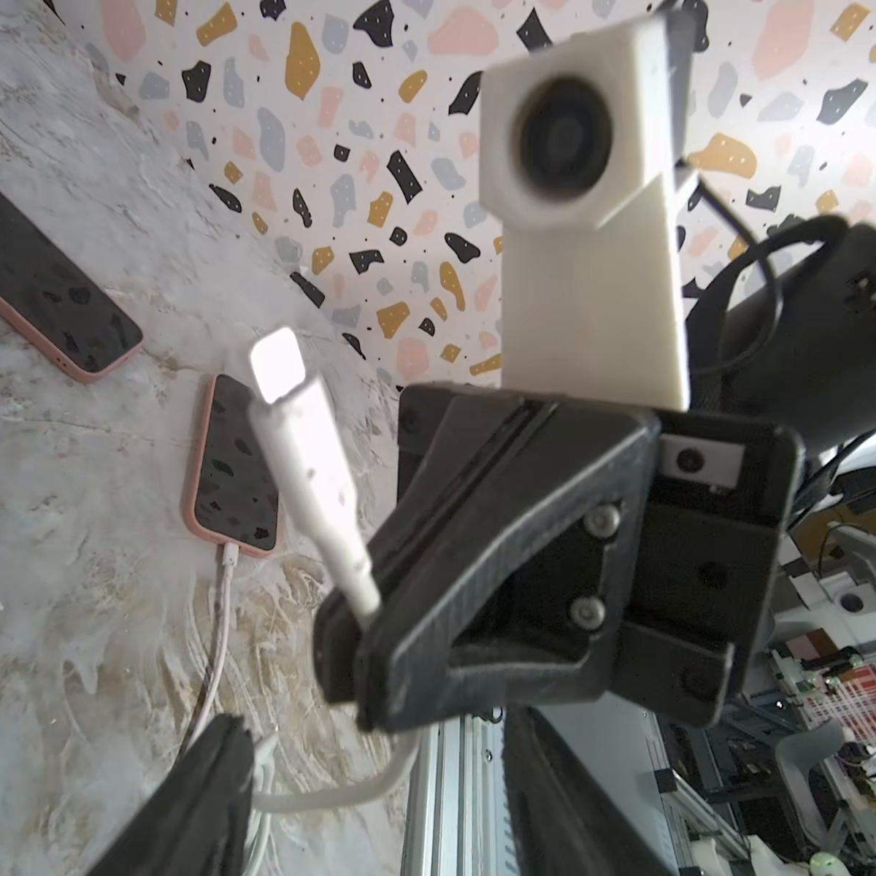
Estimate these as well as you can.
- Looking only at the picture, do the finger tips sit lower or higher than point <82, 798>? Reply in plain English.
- The finger tips are higher in the picture.
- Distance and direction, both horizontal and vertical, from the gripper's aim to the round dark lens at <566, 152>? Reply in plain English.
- 0.041 meters to the right and 0.095 meters up in the gripper frame.
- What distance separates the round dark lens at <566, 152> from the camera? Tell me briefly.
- 0.107 meters, roughly.
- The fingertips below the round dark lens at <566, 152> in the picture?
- Yes.
